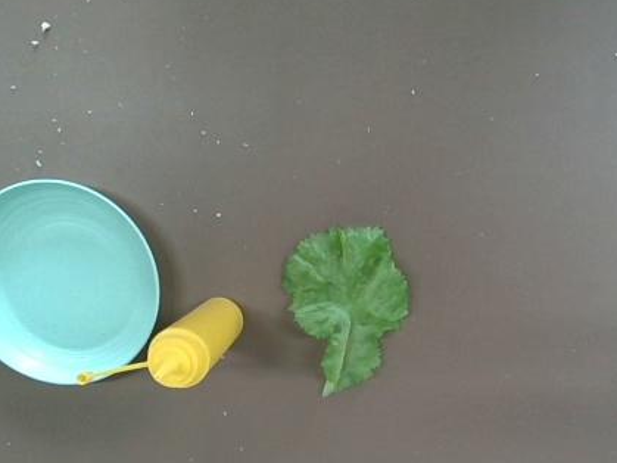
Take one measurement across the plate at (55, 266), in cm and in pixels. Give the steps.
Real size ~ 18.7 cm
Opposite edges: (17, 185), (93, 369)
Apparent size = sqrt((93 - 17)**2 + (369 - 185)**2) = 199 px
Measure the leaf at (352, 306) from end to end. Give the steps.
Real size ~ 14.1 cm
Opposite edges: (324, 232), (376, 367)
Apparent size = sqrt((376 - 324)**2 + (367 - 232)**2) = 145 px
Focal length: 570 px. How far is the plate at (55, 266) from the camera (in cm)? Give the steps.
Distance = focal length * real size / apparent size = 570 * 18.7 / 199 = 53.6 cm
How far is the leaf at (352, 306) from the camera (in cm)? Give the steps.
Distance = focal length * real size / apparent size = 570 * 14.1 / 145 = 55.4 cm
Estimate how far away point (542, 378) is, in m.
0.57
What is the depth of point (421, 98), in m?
0.52
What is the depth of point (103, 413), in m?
0.59
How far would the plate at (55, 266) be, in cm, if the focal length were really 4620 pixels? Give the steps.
Distance = focal length * real size / apparent size = 4620 * 18.7 / 199 = 434.1 cm
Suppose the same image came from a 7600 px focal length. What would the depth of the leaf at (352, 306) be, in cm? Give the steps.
Distance = focal length * real size / apparent size = 7600 * 14.1 / 145 = 739.0 cm
